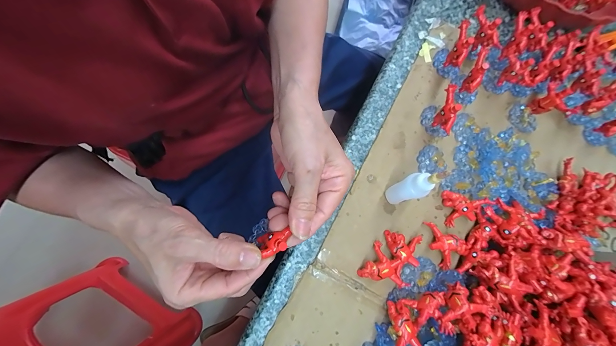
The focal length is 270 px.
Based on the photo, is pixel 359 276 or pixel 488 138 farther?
pixel 488 138

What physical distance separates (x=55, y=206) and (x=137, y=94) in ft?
0.555

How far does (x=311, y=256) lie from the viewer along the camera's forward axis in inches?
10.88

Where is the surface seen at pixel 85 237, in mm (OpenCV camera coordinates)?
(-855, 247, 1022)

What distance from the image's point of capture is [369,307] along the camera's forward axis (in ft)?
0.873

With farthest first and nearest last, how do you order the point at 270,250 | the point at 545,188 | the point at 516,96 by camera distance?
the point at 516,96, the point at 545,188, the point at 270,250

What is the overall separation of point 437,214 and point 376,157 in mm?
91

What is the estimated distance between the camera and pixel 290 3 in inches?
10.80

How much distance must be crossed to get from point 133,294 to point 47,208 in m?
0.621

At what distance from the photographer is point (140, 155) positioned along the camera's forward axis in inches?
13.16

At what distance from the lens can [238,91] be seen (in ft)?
1.146

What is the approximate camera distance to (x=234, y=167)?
41.6cm

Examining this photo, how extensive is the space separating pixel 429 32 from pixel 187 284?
0.392 m

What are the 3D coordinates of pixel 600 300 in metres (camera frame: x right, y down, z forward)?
(0.249, 0.109, 0.226)

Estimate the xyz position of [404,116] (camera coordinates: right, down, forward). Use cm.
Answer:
(11.3, -6.6, 31.1)

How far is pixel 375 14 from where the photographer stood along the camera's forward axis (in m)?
1.119

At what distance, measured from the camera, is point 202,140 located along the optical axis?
37.1 centimetres

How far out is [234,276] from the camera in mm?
208

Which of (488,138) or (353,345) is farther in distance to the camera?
(488,138)

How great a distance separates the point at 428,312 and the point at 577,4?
42.6 cm

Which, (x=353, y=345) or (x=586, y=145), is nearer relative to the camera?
(x=353, y=345)

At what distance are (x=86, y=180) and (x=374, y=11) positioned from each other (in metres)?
1.210

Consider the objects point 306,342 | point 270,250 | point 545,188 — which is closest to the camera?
point 270,250
